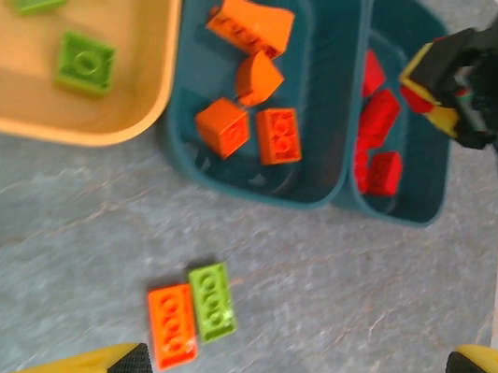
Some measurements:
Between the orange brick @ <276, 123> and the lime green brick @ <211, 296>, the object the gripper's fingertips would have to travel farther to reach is the orange brick.
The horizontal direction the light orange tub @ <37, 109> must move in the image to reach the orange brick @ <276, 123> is right.
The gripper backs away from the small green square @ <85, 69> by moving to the right.
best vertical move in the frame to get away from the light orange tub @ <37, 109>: down
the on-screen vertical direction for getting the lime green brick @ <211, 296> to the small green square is up
